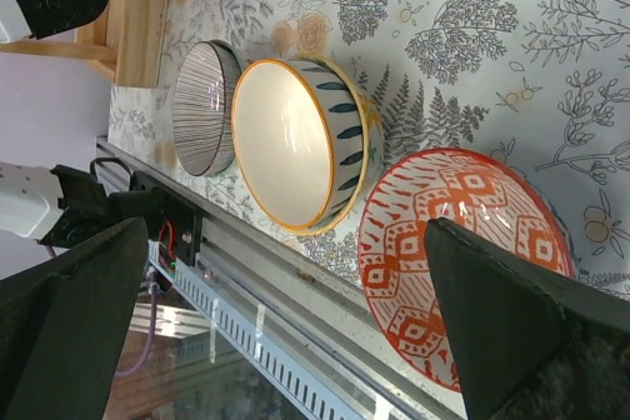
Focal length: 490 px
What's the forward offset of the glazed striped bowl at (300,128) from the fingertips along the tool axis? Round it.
16 centimeters

